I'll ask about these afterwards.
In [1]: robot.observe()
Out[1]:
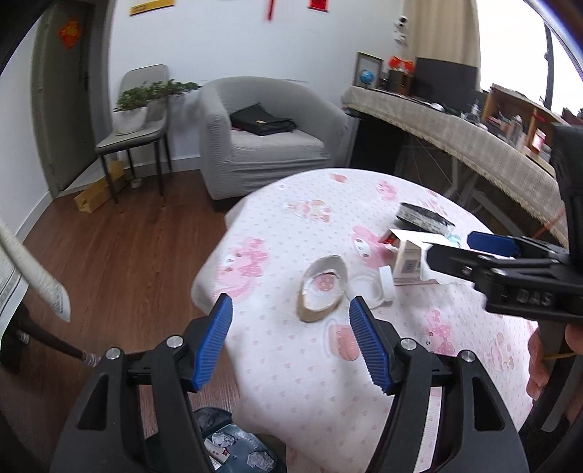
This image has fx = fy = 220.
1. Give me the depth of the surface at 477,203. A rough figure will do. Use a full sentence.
The distance between the lens and the surface at 477,203 is 35 inches.
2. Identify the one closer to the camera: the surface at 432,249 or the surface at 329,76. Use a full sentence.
Checking the surface at 432,249 against the surface at 329,76, the one with less depth is the surface at 432,249.
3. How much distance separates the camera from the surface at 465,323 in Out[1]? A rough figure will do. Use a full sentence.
From where the picture was taken, the surface at 465,323 in Out[1] is about 6 inches away.
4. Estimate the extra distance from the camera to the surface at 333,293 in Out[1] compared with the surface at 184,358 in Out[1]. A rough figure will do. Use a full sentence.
The difference in camera distance, the surface at 333,293 in Out[1] minus the surface at 184,358 in Out[1], is 5 inches.
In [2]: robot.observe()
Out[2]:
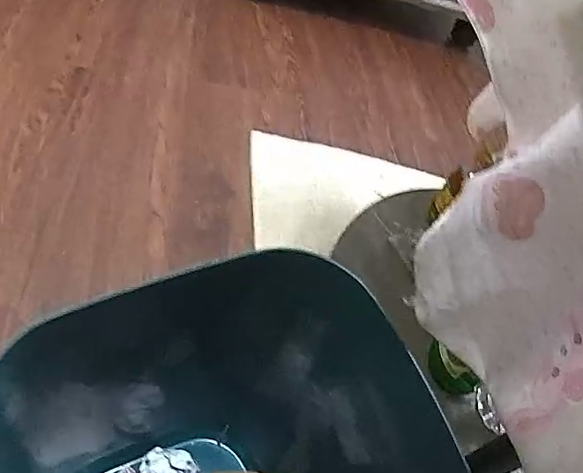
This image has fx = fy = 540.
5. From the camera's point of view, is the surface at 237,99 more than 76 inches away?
no
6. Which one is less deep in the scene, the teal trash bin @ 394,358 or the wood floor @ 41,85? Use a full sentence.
Of the teal trash bin @ 394,358 and the wood floor @ 41,85, nearest the camera position is the teal trash bin.
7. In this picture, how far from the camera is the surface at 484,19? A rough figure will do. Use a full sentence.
The surface at 484,19 sits 10 inches from the camera.
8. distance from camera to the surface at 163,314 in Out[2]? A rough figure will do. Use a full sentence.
Along the camera's viewing axis, the surface at 163,314 in Out[2] is 12 inches out.
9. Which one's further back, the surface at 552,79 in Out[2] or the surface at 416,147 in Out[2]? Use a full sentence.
As for the surface at 552,79 in Out[2] and the surface at 416,147 in Out[2], the farther away is the surface at 416,147 in Out[2].
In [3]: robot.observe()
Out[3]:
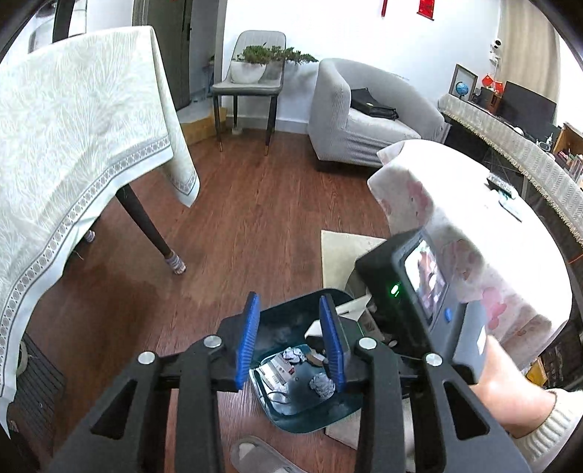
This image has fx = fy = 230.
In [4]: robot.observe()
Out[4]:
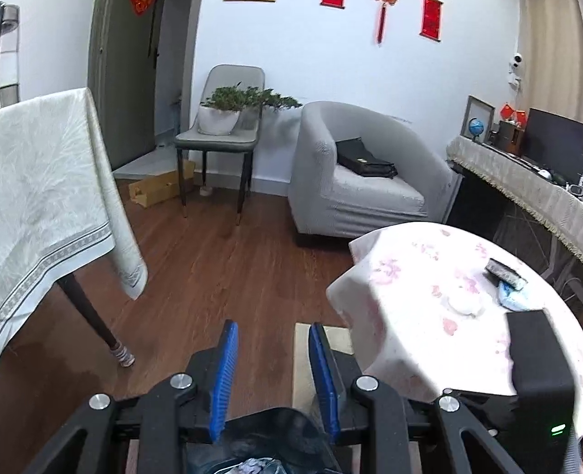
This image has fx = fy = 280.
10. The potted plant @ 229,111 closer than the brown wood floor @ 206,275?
no
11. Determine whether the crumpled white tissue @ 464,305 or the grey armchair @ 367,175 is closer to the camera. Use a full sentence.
Of the crumpled white tissue @ 464,305 and the grey armchair @ 367,175, nearest the camera position is the crumpled white tissue.
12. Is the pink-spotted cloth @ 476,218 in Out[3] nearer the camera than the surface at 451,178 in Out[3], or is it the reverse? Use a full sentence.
From the camera's viewpoint, the closer of the pink-spotted cloth @ 476,218 in Out[3] and the surface at 451,178 in Out[3] is the pink-spotted cloth @ 476,218 in Out[3].
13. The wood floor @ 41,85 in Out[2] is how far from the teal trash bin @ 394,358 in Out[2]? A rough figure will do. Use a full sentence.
Going straight from the teal trash bin @ 394,358 in Out[2] to the wood floor @ 41,85 in Out[2] covers 28 inches.
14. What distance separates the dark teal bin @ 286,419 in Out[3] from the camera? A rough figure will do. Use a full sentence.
The estimated depth of the dark teal bin @ 286,419 in Out[3] from the camera is 17 inches.
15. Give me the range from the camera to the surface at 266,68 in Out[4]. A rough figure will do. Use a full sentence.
Looking through the camera, the surface at 266,68 in Out[4] is about 57 inches away.
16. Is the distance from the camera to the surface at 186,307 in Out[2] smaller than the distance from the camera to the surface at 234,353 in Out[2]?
yes
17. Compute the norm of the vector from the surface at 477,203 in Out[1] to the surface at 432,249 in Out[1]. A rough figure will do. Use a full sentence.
The real-world distance between the surface at 477,203 in Out[1] and the surface at 432,249 in Out[1] is approximately 47 inches.
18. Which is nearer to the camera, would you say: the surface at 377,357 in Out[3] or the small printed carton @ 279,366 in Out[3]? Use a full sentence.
In the comparison between the surface at 377,357 in Out[3] and the small printed carton @ 279,366 in Out[3], the closer to the camera is the surface at 377,357 in Out[3].
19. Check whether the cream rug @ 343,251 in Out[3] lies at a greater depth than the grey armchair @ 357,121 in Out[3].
no
